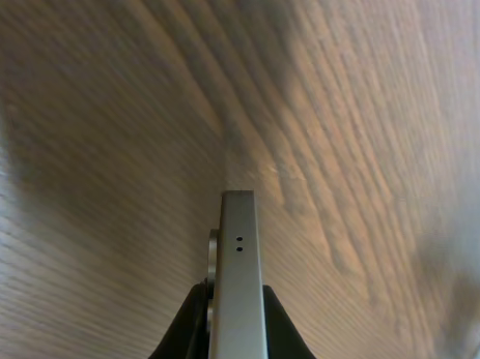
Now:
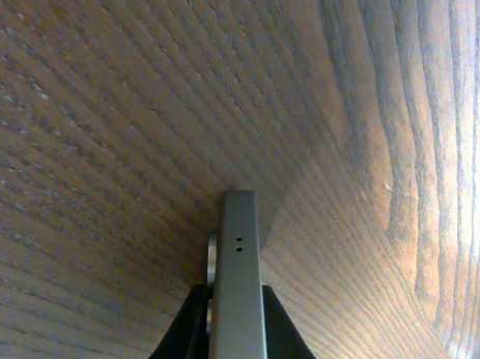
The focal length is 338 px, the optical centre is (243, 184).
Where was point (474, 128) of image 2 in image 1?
[338, 125]
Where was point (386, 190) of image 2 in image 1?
[272, 173]
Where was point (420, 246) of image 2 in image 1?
[324, 222]
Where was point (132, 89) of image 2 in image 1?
[64, 103]
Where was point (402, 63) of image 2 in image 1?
[254, 81]
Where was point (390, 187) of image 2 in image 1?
[275, 170]
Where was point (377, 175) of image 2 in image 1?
[260, 160]
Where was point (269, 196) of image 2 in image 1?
[170, 173]
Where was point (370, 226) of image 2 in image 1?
[266, 201]
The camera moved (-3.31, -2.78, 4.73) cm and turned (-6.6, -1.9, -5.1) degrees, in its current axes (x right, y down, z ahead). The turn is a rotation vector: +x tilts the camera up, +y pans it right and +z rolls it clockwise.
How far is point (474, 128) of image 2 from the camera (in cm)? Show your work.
Same point in image 1: (338, 125)
Lens distortion: small
With the camera's turn undone = (338, 125) rotated by (6.6, 1.9, 5.1) degrees = (360, 93)
Parallax in x = 360 − 474 = -114 px
Pixels from centre = 360 − 243 = 117 px
Depth = (focal length × move right − pixels from centre × move ahead) / parallax = (338 × (-3.31) − 117 × 4.73) / (-114) = (-1118.78 − 553.41) / (-114) = -1672.19 / (-114) = 14.7 cm
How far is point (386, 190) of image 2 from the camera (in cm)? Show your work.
Same point in image 1: (272, 173)
Lens distortion: small
With the camera's turn undone = (272, 173) rotated by (6.6, 1.9, 5.1) degrees = (286, 137)
Parallax in x = 286 − 386 = -100 px
Pixels from centre = 286 − 243 = 43 px
Depth = (focal length × move right − pixels from centre × move ahead) / parallax = (338 × (-3.31) − 43 × 4.73) / (-100) = (-1118.78 − 203.39) / (-100) = -1322.17 / (-100) = 13.2 cm
